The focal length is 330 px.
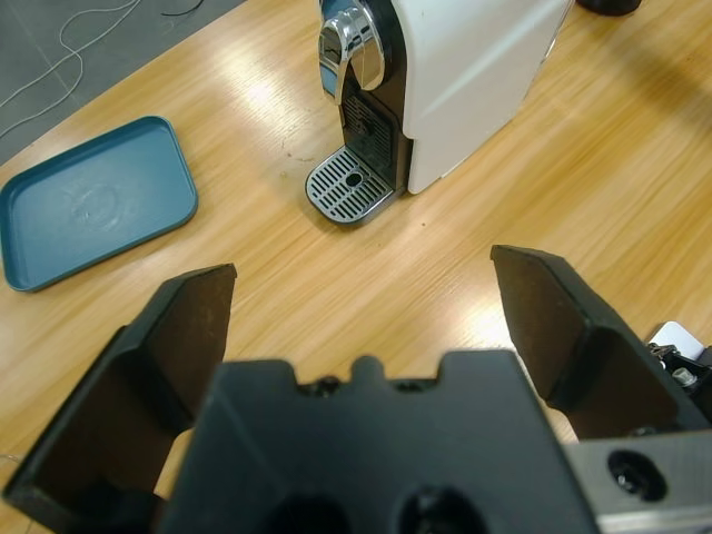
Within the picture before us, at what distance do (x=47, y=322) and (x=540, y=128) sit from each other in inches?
24.24

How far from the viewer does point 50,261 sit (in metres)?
0.381

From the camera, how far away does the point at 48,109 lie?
4.798ft

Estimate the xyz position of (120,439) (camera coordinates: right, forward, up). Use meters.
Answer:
(-0.052, 0.070, -0.032)

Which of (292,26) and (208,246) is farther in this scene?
(292,26)

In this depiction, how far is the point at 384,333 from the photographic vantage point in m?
0.341

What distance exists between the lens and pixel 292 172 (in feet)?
1.316

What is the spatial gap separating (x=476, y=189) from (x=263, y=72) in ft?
1.078

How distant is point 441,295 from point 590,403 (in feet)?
0.888

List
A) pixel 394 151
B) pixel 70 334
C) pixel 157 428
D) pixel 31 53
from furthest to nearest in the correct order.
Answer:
pixel 31 53, pixel 70 334, pixel 394 151, pixel 157 428

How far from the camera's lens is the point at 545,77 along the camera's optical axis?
0.424 m

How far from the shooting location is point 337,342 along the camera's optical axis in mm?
341

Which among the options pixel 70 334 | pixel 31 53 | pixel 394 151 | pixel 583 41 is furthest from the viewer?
pixel 31 53

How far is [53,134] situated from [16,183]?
8.4 cm

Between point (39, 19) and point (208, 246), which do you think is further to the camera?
point (39, 19)

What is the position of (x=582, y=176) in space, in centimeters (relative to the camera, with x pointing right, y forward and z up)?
(25.3, 38.0, 13.0)

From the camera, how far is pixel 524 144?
39.7 centimetres

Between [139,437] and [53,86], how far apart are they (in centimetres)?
224.2

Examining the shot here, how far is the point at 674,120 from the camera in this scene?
39.6 centimetres

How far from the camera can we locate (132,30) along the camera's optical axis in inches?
61.94

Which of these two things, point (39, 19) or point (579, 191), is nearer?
point (579, 191)

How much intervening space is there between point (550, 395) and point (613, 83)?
516mm

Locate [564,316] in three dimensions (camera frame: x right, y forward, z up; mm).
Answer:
(50, 83, -7)
